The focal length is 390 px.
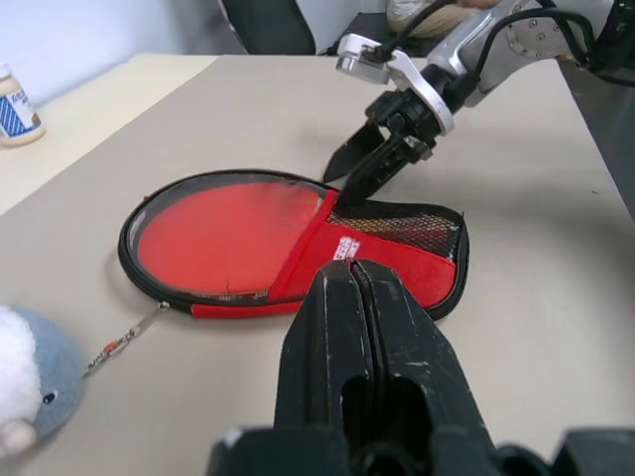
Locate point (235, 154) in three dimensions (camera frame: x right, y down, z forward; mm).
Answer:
(-94, -99, 452)

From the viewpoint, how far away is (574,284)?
0.275 metres

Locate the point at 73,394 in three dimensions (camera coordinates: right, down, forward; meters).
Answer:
(-0.147, 0.093, 0.232)

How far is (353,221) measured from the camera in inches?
12.64

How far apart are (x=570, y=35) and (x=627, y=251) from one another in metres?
0.165

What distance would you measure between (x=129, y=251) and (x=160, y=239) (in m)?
0.026

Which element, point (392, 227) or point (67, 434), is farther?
point (392, 227)

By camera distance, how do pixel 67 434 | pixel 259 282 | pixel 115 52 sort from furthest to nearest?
1. pixel 115 52
2. pixel 259 282
3. pixel 67 434

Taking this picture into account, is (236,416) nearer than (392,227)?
Yes

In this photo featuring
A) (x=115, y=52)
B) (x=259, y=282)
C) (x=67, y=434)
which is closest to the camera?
(x=67, y=434)

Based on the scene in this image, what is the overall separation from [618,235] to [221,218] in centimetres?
32.8

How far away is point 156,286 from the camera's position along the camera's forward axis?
11.44 inches

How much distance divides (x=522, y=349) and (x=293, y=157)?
11.58 inches

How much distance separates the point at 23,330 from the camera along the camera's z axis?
0.231m

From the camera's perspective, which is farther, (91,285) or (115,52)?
(115,52)

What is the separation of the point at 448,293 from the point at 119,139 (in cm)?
47.1

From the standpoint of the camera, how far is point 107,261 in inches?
13.12

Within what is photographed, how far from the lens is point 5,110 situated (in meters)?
0.523

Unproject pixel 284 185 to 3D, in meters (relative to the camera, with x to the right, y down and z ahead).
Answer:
(-0.032, -0.053, 0.384)

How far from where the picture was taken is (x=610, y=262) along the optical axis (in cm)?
28.7

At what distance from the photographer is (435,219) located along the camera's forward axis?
31.4 centimetres

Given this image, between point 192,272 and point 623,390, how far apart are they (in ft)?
0.945

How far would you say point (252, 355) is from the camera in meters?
0.255
